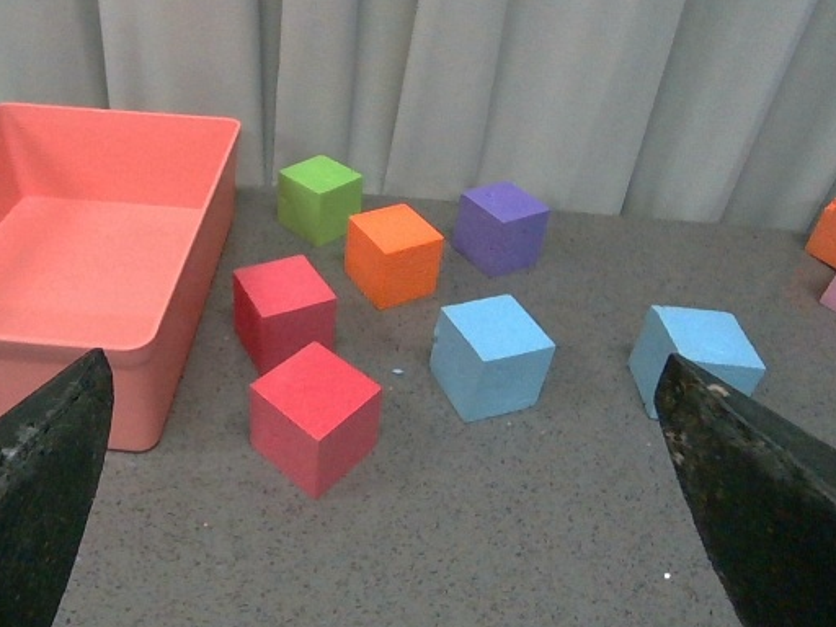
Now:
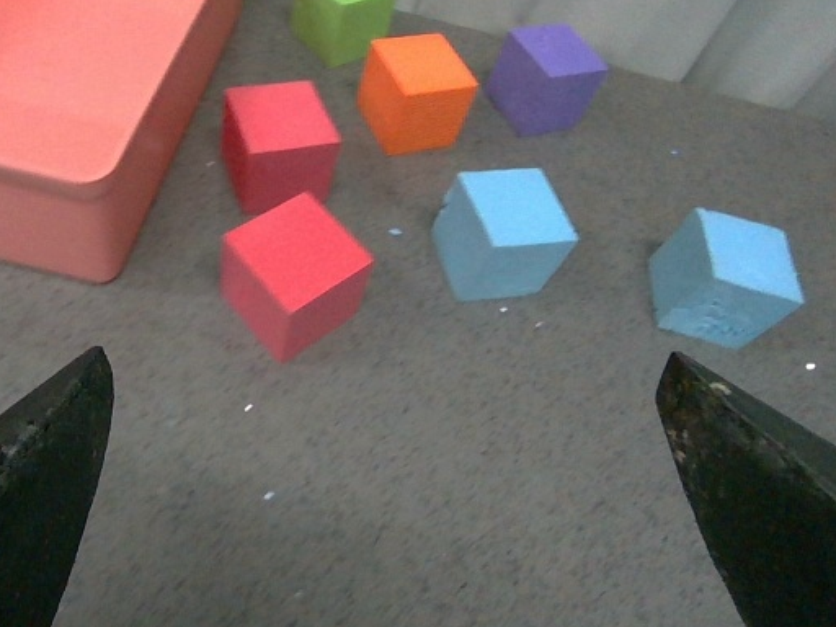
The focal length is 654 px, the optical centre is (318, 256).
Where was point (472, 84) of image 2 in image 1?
[440, 237]
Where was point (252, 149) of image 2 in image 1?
[263, 314]
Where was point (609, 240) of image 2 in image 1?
[590, 351]
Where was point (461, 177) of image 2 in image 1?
[444, 310]
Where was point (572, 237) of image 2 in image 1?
[550, 344]
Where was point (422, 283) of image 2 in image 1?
[430, 411]
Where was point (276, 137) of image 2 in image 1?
[282, 302]
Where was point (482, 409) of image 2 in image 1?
[507, 513]
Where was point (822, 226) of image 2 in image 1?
[775, 311]
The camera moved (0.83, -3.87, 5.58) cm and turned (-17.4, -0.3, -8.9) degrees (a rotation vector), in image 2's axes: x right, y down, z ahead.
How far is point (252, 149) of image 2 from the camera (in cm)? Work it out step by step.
Same point in image 1: (263, 314)
Lens distortion: small
With the camera's turn undone = (263, 314) rotated by (17.4, 0.3, 8.9) degrees = (273, 105)
Shift in y = 105 - 149 = -44 px
Pixels from centre = 105 - 256 = -151 px
Depth = (focal length × move down - pixels from centre × move ahead) / shift = (654 × (-3.87) - (-151) × 5.58) / (-44) = (-2530.98 - (-842.58)) / (-44) = -1688.4 / (-44) = 38.4 cm
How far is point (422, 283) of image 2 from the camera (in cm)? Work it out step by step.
Same point in image 1: (430, 411)
Lens distortion: small
With the camera's turn undone = (430, 411) rotated by (17.4, 0.3, 8.9) degrees = (421, 226)
Shift in y = 226 - 283 = -57 px
Pixels from centre = 226 - 256 = -30 px
Depth = (focal length × move down - pixels from centre × move ahead) / shift = (654 × (-3.87) - (-30) × 5.58) / (-57) = (-2530.98 - (-167.4)) / (-57) = -2363.58 / (-57) = 41.5 cm
